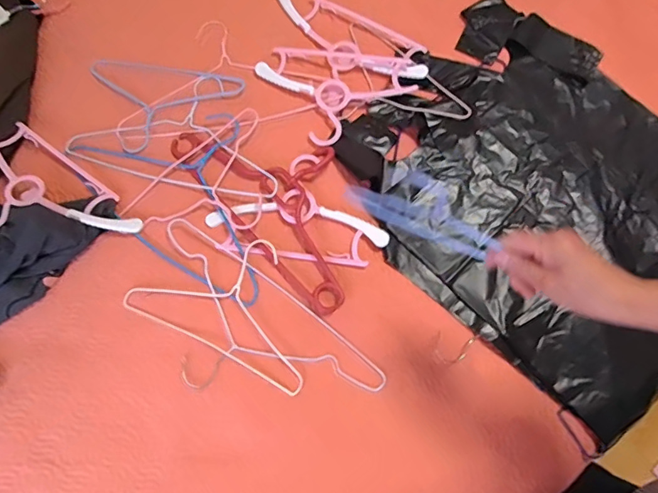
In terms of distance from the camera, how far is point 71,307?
69.3cm

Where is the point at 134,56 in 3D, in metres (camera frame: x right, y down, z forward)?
(-0.373, -0.363, 0.889)

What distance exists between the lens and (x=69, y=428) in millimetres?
643

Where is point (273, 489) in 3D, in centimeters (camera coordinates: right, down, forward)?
(-7.6, 32.9, 63.5)

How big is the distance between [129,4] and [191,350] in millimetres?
692

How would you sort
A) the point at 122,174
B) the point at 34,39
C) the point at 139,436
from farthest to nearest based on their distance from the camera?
the point at 34,39
the point at 122,174
the point at 139,436

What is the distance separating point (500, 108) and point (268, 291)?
1.634 ft

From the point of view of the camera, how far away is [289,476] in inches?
25.17

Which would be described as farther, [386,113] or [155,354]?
[386,113]

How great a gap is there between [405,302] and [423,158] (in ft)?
0.793

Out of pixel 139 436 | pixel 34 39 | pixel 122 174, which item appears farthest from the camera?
pixel 34 39

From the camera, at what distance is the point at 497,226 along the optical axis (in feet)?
2.439

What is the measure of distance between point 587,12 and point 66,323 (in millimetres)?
1084

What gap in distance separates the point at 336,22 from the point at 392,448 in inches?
28.93

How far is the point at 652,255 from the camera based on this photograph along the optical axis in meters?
0.740

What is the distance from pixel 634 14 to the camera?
0.924 m

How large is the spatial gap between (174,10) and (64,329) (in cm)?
64.3

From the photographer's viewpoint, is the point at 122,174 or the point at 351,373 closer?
the point at 351,373

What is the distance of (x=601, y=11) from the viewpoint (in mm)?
929

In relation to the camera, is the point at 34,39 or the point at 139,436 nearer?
the point at 139,436

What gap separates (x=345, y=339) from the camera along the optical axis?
27.12 inches

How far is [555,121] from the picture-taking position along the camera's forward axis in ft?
2.710

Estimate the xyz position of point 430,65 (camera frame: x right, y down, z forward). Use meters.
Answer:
(0.180, -0.322, 0.847)
